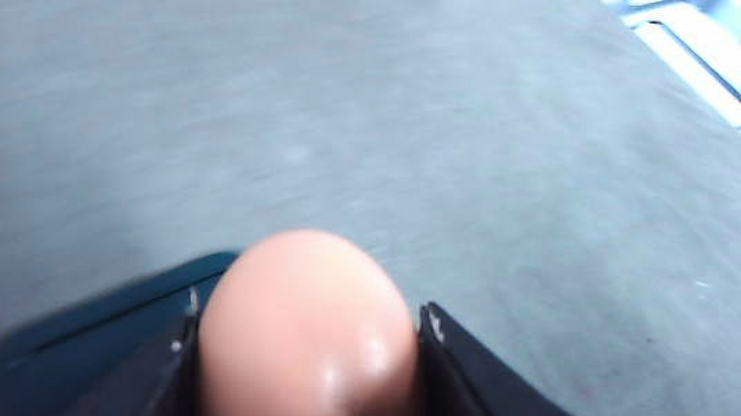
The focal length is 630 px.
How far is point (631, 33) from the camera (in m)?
0.78
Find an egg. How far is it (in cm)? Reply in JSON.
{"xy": [313, 404], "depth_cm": 10.0}
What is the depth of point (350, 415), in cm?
10.0
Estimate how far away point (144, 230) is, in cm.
39.6
